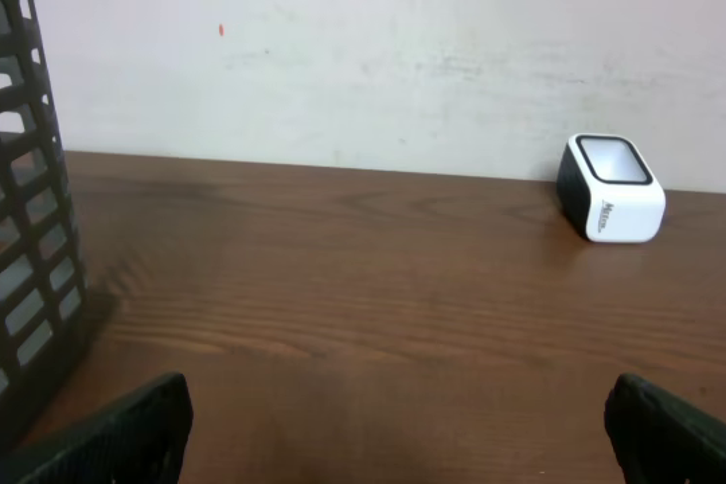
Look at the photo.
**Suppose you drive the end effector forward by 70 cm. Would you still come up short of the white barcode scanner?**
no

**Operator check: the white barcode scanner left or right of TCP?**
right

